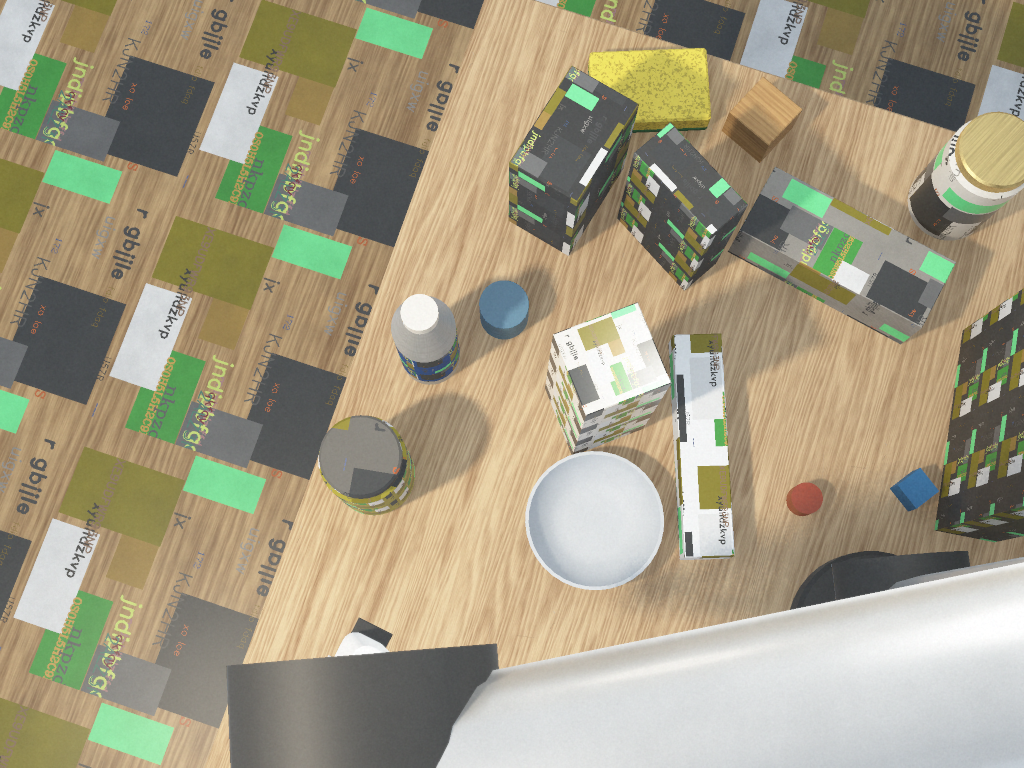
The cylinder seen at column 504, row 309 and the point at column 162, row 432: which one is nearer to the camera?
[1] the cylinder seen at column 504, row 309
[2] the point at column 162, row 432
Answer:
1
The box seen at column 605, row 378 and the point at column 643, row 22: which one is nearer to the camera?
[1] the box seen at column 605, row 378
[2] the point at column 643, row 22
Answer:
1
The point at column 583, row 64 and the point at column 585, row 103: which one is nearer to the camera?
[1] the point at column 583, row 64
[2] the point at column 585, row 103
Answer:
2
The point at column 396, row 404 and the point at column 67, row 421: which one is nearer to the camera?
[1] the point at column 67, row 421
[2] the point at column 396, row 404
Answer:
2
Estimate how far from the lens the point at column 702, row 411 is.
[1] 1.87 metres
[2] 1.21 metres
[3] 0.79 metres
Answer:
2
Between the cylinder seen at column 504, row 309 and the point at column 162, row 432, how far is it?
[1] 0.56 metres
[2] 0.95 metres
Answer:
2
